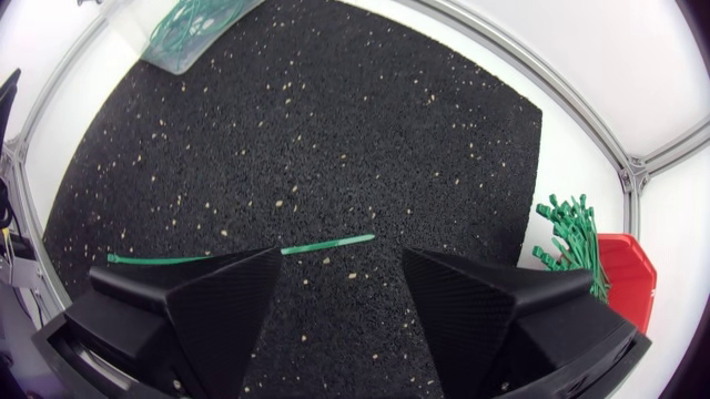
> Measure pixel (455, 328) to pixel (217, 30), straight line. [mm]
390 mm
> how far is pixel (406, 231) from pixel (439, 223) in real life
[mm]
36 mm
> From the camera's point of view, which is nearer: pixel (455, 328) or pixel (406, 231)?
pixel (455, 328)
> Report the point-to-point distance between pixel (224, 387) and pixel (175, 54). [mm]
333 mm
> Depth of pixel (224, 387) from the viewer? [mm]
57 mm
